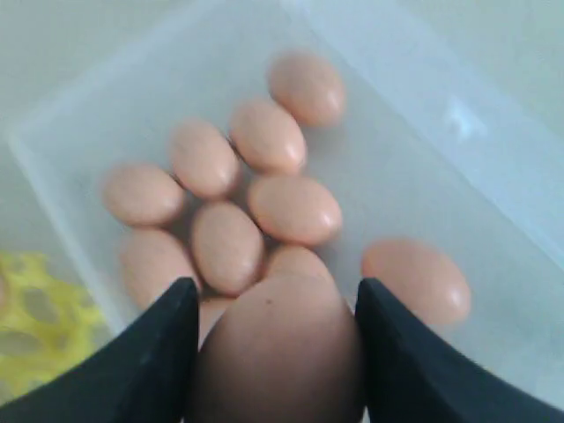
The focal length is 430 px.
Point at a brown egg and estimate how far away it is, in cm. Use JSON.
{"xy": [278, 352], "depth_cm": 9.8}
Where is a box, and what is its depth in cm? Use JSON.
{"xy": [423, 133], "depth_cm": 31.5}
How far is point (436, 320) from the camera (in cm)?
22.6
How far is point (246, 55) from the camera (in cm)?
35.7
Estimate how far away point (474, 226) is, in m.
0.285
